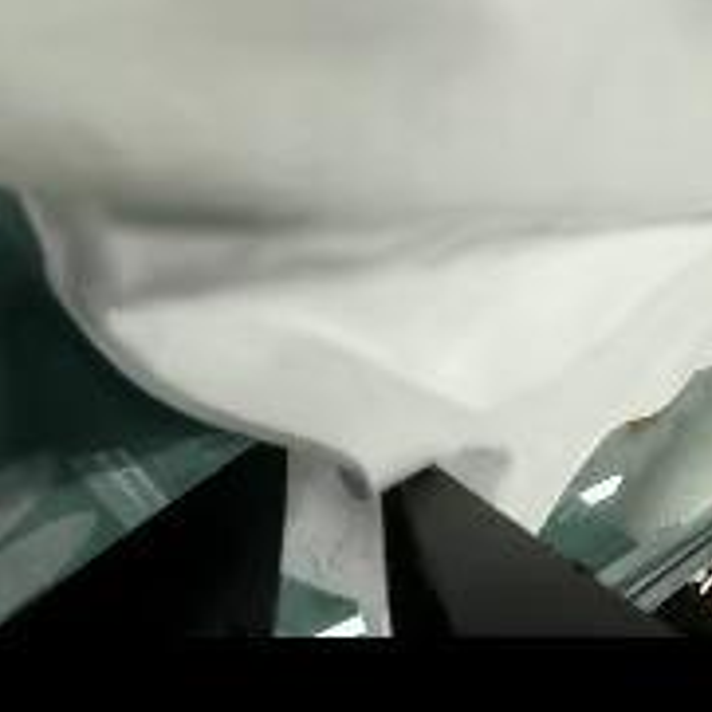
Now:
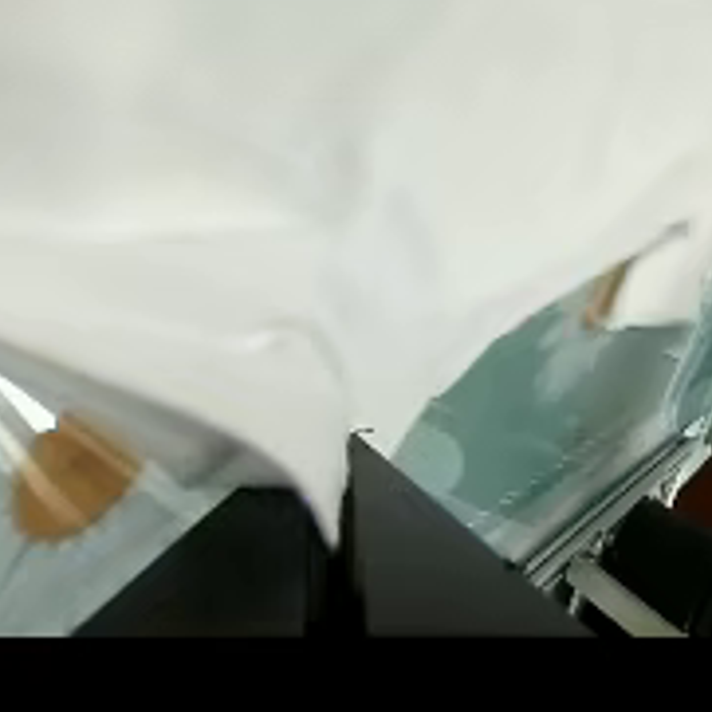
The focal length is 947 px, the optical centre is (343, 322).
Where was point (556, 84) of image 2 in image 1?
[684, 176]
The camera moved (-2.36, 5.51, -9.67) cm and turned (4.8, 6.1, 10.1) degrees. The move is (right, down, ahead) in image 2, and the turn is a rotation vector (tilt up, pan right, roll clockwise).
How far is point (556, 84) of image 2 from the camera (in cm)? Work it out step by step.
Same point in image 1: (684, 176)
Lens distortion: small
With the camera's turn undone = (684, 176) rotated by (-4.8, -6.1, -10.1) degrees = (549, 213)
Parallax in y = 213 − 84 = 129 px
Pixels from centre = 213 − 322 = -109 px
Depth = (focal length × move down − pixels from centre × move ahead) / parallax = (947 × 5.51 − (-109) × (-9.67)) / 129 = (5217.97 − 1054.03) / 129 = 4163.94 / 129 = 32.3 cm
